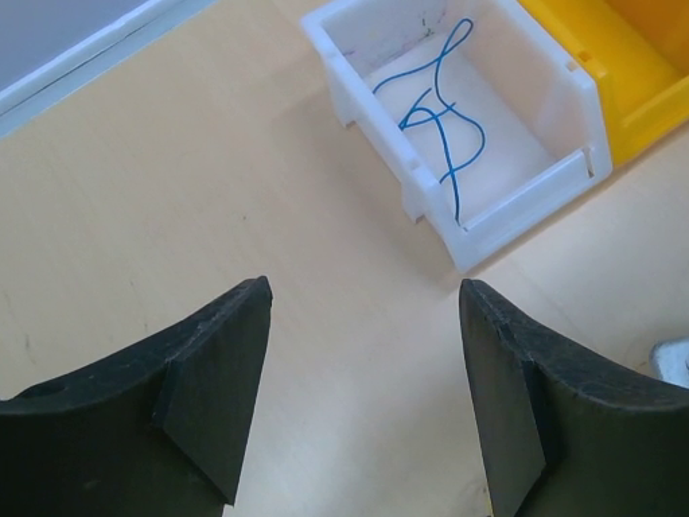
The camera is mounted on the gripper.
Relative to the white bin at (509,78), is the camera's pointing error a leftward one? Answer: yes
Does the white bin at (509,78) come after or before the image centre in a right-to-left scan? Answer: before
